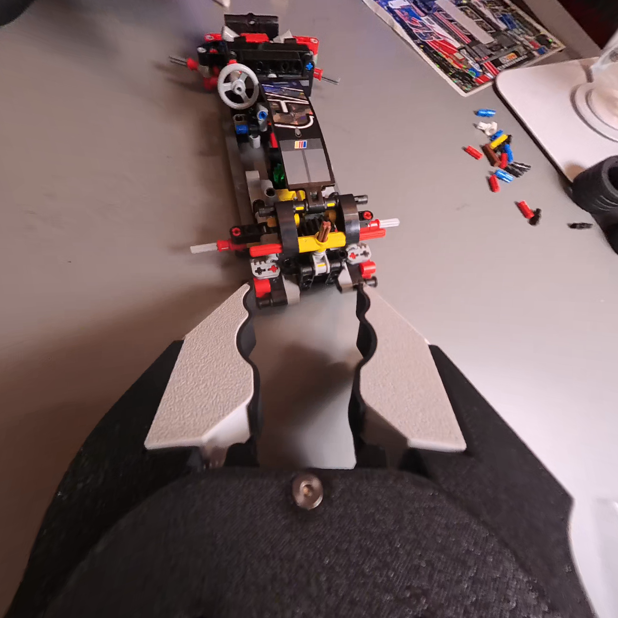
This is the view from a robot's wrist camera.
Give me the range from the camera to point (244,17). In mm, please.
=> 189 mm
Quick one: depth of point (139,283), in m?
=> 0.156 m
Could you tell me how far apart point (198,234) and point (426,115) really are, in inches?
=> 9.3 in
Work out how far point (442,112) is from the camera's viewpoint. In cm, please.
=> 24.6 cm
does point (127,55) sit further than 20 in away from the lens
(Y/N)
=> N
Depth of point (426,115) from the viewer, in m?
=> 0.241 m
